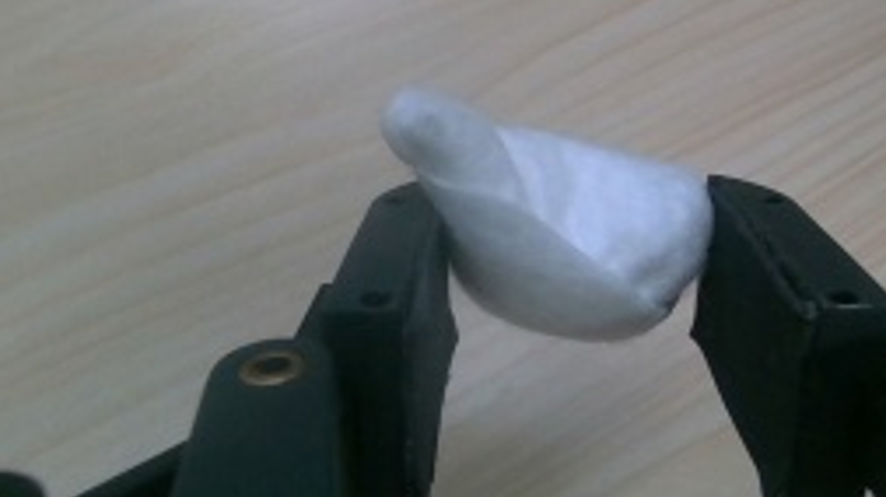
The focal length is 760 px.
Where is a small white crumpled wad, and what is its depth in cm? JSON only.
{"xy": [558, 232], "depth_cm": 9.3}
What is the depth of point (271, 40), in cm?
20.0
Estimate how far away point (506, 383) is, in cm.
16.1
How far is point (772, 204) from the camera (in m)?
0.095
